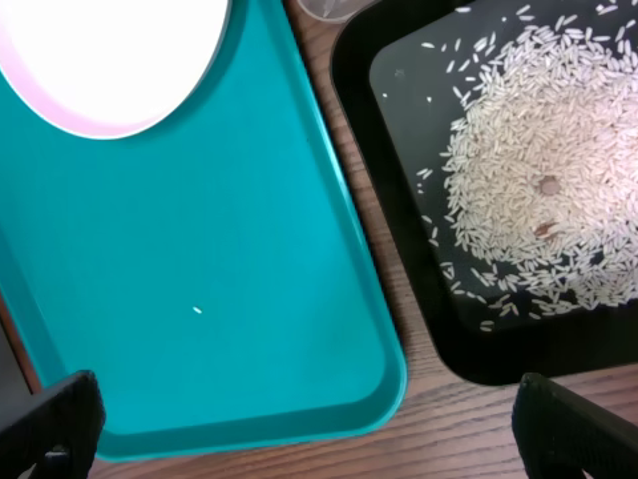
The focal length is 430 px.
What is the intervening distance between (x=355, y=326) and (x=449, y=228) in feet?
0.275

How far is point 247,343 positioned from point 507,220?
0.597 feet

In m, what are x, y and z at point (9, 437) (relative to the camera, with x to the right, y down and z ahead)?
(-0.049, 0.031, 0.066)

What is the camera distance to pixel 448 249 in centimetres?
24.1

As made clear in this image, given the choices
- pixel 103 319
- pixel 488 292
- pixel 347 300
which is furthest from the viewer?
pixel 103 319

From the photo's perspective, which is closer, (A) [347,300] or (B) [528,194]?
(B) [528,194]

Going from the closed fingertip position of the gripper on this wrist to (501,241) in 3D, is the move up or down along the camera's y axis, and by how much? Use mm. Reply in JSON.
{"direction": "up", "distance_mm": 33}

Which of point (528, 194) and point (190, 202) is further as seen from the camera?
point (190, 202)

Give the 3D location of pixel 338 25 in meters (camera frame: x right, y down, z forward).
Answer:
(0.010, -0.114, 0.230)

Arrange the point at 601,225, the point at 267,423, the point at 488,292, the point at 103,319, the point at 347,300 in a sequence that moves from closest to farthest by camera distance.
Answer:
the point at 601,225 → the point at 488,292 → the point at 347,300 → the point at 267,423 → the point at 103,319

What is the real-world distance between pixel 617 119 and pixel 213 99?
21.4 centimetres

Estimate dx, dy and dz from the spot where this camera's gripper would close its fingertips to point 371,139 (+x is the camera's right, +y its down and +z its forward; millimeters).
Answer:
(31, -88, 138)

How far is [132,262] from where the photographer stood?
310 millimetres

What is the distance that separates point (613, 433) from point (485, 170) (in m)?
0.175

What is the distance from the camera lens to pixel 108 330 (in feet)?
1.095

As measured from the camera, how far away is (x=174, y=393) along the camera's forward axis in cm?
32.9

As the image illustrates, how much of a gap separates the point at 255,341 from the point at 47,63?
233mm

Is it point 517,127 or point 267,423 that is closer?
point 517,127

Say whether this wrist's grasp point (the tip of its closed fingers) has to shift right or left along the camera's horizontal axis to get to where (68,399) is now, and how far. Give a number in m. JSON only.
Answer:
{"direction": "left", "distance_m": 0.045}

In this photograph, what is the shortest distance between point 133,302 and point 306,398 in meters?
0.146

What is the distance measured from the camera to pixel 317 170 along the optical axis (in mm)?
252

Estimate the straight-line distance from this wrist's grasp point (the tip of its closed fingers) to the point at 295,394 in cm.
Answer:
21.3

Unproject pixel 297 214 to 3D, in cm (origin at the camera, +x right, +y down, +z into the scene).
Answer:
(-1.4, -1.5, 26.3)

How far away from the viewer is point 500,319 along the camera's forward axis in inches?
9.55

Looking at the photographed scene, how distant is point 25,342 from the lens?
0.345m

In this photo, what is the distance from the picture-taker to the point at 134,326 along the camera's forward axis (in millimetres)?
324

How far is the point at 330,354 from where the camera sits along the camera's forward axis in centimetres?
28.0
